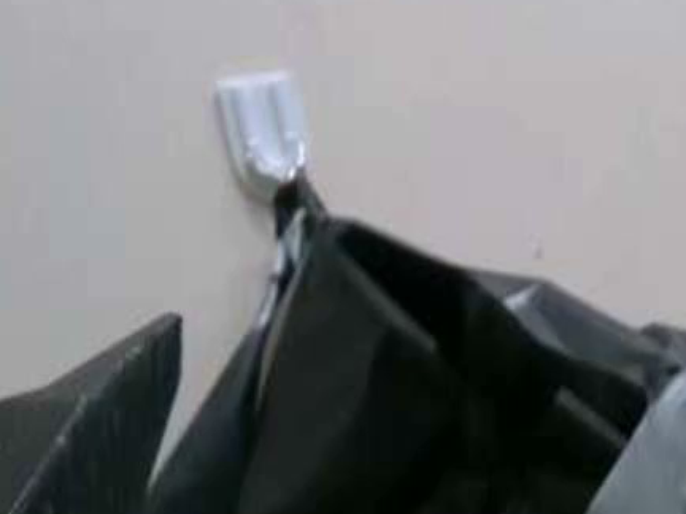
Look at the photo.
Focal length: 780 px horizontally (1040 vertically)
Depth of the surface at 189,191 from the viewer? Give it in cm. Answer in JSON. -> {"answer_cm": 41.4}
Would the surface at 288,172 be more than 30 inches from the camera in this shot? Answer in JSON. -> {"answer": false}
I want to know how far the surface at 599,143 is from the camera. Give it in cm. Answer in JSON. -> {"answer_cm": 52.8}
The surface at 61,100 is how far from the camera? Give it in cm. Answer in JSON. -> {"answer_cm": 40.3}
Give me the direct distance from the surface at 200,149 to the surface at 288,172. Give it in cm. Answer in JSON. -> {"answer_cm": 4.6}
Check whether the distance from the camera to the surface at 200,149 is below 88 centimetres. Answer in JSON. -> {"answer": true}
